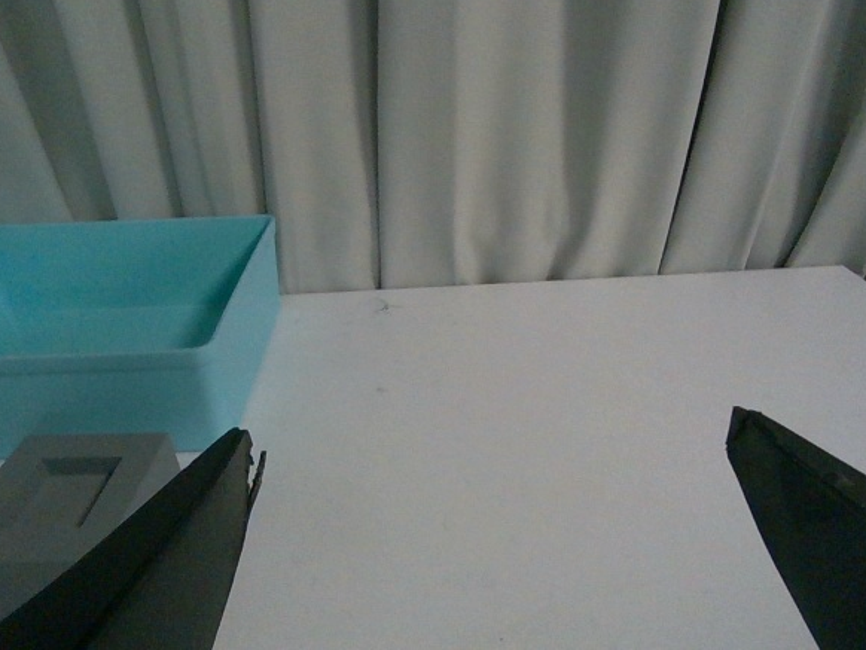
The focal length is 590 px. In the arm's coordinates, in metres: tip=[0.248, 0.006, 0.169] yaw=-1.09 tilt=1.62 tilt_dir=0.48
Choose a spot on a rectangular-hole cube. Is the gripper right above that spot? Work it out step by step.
Rectangular-hole cube: pixel (63, 522)
Where the gripper would land: below the image
Error right in the image ≈ -0.207 m
Error up in the image ≈ 0.148 m
Image right, in the arm's axes = (cos(yaw), sin(yaw)) = (cos(-1.09), sin(-1.09)) = (0.462, -0.887)
Image up, in the arm's axes = (-sin(yaw), cos(yaw)) = (0.887, 0.462)
Move = error right * image right + error up * image up = -0.207 * (0.462, -0.887) + 0.148 * (0.887, 0.462) = (0.036, 0.252) m
New position = tip + move = (0.248, 0.006) + (0.036, 0.252) = (0.284, 0.258) m
Distance to move = sqrt(0.036^2 + 0.252^2) = 0.255 m
Lined up (within 0.02 m)? 0.255 >= 0.02, so no
